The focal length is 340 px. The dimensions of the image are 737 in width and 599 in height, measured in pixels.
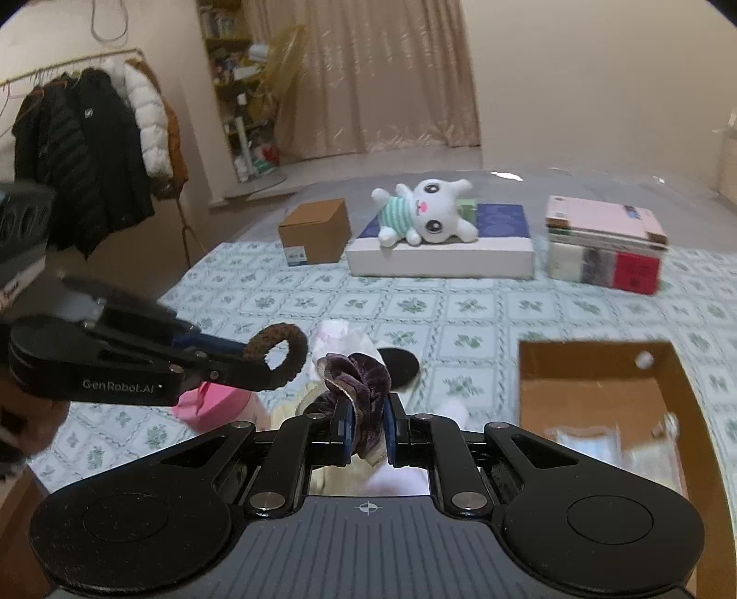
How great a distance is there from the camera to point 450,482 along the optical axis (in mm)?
62

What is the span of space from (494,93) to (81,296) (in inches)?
56.07

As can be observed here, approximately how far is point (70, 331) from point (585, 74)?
1.571m

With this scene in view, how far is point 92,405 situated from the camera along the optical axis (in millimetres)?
480

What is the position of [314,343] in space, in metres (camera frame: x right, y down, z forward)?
(-0.075, 0.035, 0.496)

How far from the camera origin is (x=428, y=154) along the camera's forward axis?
1.737 m

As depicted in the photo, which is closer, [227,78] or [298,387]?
[298,387]

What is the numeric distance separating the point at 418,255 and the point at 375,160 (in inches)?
56.90

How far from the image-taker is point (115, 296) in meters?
0.176

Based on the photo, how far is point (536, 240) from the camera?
686 mm

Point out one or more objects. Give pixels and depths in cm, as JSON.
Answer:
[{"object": "purple velvet scrunchie", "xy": [359, 383], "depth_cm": 13.0}, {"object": "pink container", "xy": [217, 403], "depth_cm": 27.8}]

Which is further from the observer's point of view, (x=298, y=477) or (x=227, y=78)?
(x=227, y=78)

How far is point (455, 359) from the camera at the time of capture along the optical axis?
454mm

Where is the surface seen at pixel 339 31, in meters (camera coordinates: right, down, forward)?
(-0.170, -1.798, 1.604)

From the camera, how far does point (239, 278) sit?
2.545 feet

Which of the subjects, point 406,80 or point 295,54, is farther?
point 406,80

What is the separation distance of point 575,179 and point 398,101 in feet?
4.180

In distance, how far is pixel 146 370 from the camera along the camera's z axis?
4.81 inches
